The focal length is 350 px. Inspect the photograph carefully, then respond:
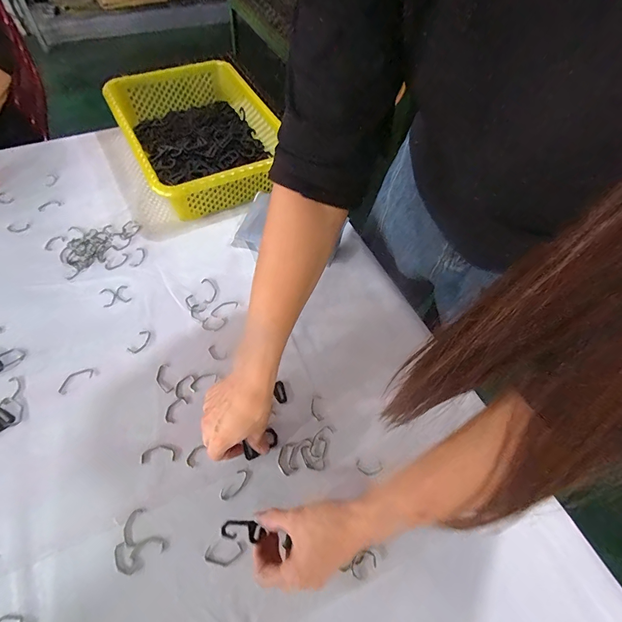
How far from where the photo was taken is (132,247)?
1.889 ft

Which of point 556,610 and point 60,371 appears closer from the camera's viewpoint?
point 556,610

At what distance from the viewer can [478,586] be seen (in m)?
0.375

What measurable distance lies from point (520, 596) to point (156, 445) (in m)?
0.432

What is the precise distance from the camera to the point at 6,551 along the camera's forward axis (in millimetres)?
361

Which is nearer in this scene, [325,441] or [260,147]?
[325,441]

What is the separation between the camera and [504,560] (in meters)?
0.387

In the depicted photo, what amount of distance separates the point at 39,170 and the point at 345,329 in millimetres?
644

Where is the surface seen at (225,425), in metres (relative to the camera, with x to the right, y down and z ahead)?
(-0.087, 0.116, 0.361)

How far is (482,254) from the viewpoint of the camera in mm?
425

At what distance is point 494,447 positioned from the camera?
267mm

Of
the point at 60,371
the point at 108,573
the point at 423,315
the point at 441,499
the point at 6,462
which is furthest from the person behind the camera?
the point at 423,315

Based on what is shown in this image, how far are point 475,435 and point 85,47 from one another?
2.821m

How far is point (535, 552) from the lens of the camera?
1.283 ft

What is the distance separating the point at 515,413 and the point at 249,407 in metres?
0.234

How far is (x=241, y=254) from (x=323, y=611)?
473mm

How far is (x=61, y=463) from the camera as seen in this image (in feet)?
1.323

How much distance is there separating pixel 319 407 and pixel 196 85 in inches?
27.80

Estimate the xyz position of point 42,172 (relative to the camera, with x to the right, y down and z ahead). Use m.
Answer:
(-0.500, -0.259, 0.661)

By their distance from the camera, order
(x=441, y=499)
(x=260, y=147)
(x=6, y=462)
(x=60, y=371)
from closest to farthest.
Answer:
(x=441, y=499)
(x=6, y=462)
(x=60, y=371)
(x=260, y=147)

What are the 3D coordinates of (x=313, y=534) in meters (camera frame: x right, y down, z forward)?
(0.002, 0.200, 0.316)

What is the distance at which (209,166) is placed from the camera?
0.654m

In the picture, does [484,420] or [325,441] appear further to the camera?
[325,441]
